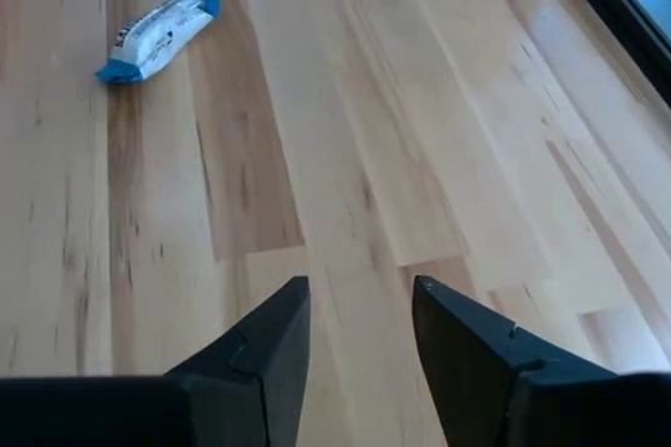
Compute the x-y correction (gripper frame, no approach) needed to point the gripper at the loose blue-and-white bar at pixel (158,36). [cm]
Shift 10 cm left and 7 cm up.
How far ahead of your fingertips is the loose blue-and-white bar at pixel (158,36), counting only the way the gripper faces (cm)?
Looks like 14 cm.
